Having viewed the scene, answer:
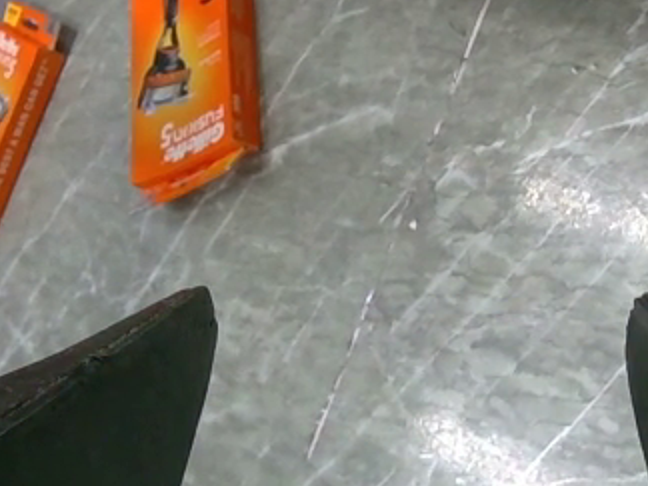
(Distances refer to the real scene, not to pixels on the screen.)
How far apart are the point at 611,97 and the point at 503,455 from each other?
18.4cm

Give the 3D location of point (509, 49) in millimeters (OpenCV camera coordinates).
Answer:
(100, -105, 415)

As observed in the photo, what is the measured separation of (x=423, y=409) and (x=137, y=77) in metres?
0.331

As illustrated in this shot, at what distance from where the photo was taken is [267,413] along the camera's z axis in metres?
0.483

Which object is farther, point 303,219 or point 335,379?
point 303,219

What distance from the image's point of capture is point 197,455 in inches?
20.24

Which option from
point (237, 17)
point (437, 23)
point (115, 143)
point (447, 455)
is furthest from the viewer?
point (115, 143)

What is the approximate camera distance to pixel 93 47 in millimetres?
682

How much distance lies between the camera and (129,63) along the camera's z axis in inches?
25.32

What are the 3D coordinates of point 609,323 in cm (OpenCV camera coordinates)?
(13.2, 3.8, 35.3)

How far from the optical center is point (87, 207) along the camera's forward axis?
643mm

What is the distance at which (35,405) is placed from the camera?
96 mm

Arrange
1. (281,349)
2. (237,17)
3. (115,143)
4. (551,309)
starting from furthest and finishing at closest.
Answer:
1. (115,143)
2. (237,17)
3. (281,349)
4. (551,309)

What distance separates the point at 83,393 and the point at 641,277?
0.300 metres

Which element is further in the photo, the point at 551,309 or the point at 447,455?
the point at 447,455

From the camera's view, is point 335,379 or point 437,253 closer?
point 437,253

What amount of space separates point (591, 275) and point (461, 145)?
10.6 cm

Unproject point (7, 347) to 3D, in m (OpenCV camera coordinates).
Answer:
(-0.252, 0.083, 0.679)

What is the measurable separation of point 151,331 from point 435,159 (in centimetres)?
32.8

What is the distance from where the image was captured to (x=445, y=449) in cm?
39.9

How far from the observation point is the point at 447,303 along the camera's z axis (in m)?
0.414

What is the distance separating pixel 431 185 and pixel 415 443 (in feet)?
0.455

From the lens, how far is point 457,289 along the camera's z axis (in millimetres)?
411
